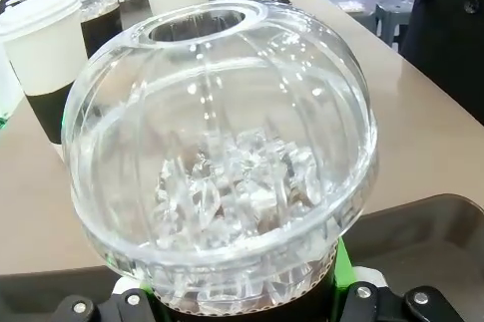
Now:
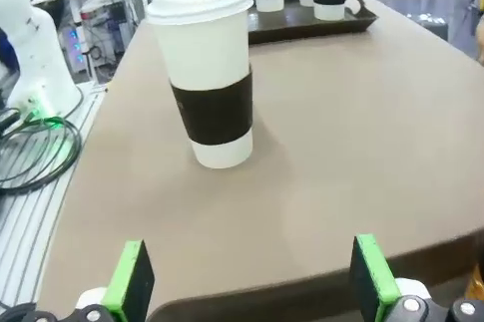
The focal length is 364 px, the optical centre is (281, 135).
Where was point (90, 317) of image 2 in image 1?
on the gripper
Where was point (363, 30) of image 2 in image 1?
hidden
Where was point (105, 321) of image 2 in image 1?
on the gripper
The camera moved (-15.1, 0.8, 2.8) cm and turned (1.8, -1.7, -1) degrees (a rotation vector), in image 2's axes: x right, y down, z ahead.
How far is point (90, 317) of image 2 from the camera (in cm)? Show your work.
Same point in image 1: it moves with the camera, so can't triangulate
Depth ≈ 8.6 cm
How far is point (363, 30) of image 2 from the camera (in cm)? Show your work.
Same point in image 1: hidden, so can't triangulate
Depth ≈ 62.8 cm
